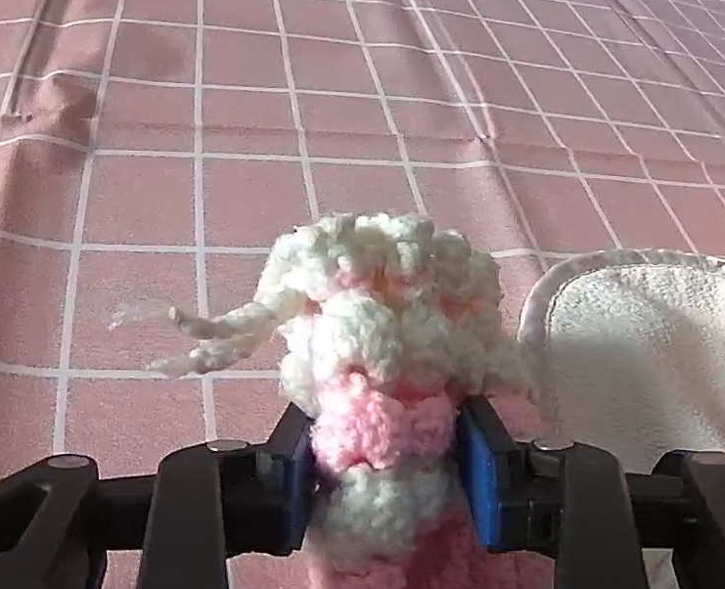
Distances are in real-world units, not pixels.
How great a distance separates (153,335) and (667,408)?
16.0cm

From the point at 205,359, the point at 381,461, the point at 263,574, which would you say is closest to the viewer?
the point at 381,461

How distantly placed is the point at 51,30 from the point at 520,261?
230mm

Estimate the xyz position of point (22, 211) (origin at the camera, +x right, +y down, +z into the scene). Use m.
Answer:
(-0.111, -0.025, 0.220)

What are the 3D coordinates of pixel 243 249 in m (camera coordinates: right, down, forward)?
(-0.038, -0.014, 0.234)

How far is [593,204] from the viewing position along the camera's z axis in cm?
29.1

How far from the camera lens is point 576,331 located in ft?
0.756

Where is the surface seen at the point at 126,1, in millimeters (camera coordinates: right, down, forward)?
(-118, -142, 326)

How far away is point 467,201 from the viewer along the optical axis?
0.901 feet

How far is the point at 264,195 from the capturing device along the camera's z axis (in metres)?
0.253

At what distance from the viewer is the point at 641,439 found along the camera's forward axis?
20.1 centimetres

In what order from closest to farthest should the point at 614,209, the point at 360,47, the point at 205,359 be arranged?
the point at 205,359 < the point at 614,209 < the point at 360,47

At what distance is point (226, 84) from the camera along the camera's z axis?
294 millimetres

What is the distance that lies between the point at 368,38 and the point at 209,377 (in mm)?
215

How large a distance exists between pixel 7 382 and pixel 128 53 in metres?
0.173

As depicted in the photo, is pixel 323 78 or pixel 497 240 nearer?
pixel 497 240

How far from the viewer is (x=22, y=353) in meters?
0.188

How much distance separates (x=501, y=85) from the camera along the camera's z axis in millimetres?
342

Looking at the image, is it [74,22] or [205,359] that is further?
[74,22]

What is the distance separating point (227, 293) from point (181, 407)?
43 millimetres

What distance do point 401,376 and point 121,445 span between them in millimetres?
93

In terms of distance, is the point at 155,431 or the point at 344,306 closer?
the point at 344,306

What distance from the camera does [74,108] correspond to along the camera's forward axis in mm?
259
